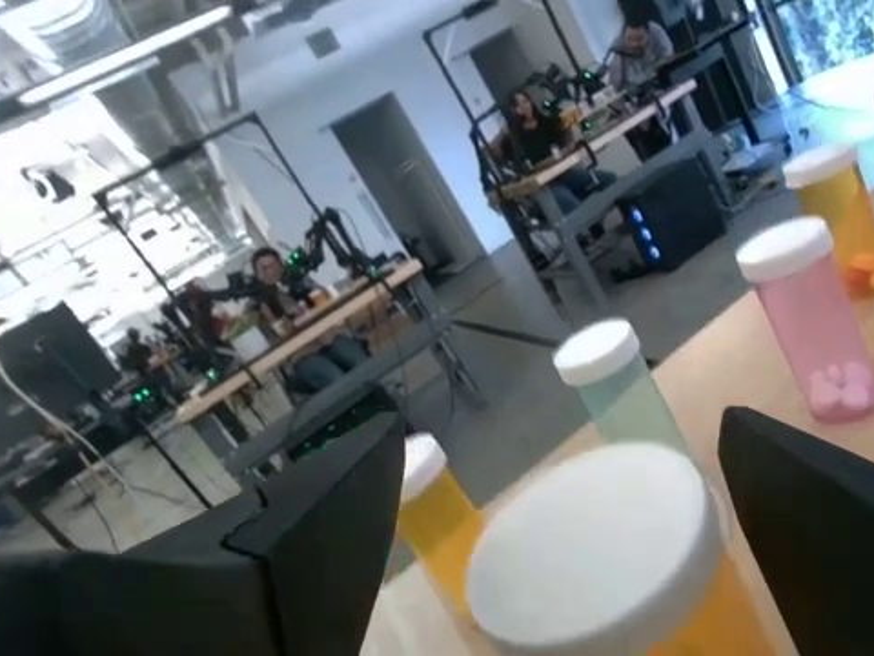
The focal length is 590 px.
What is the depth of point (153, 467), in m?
2.94
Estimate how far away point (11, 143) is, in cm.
324.0
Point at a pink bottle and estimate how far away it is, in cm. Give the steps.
Location: (785, 256)
Opposite edges: (775, 227), (852, 418)
Size in pixels = √((852 − 775)² + (418 − 227)²) = 206 px
Real size ≈ 6.7 cm
Depth = focal length × real size ÷ size in pixels = 590 × 6.7 ÷ 206 = 19.2 cm
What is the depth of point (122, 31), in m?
3.29
